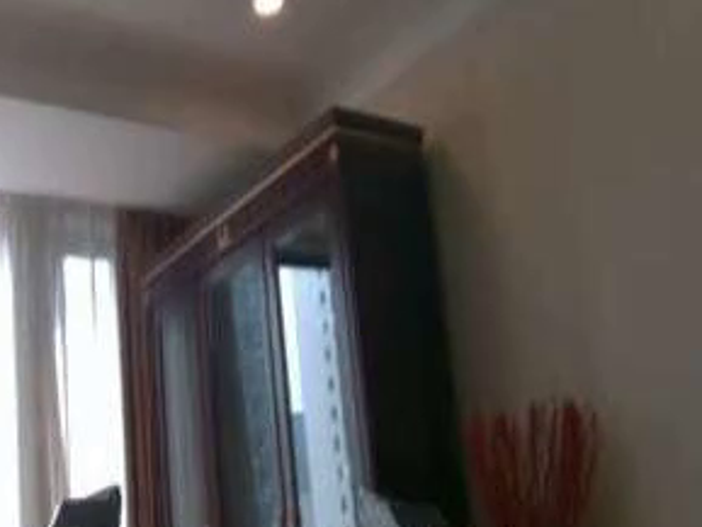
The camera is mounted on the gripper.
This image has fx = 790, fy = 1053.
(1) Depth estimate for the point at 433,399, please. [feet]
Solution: 9.2 ft.
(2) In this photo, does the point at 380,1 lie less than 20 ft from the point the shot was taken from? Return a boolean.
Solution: True
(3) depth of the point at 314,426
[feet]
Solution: 9.2 ft.
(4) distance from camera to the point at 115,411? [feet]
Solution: 12.4 ft.
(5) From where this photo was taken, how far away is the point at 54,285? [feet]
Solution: 12.3 ft.
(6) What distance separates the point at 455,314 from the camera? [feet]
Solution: 9.5 ft.
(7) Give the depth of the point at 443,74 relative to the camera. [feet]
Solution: 9.9 ft.
